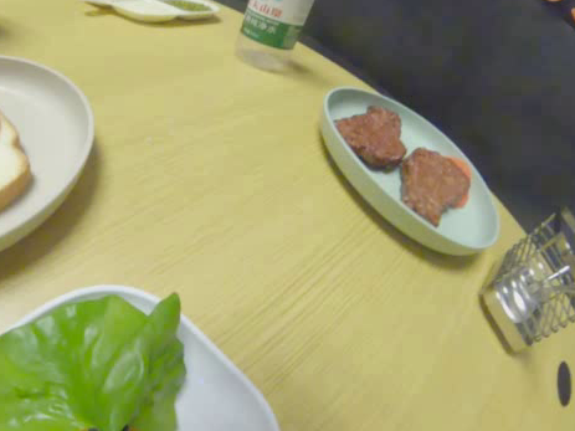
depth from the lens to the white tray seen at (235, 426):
16.0 cm
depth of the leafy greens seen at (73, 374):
12.3 cm
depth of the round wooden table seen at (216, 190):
26.4 cm
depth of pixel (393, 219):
30.9 cm
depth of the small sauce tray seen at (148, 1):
44.4 cm
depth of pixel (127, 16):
42.0 cm
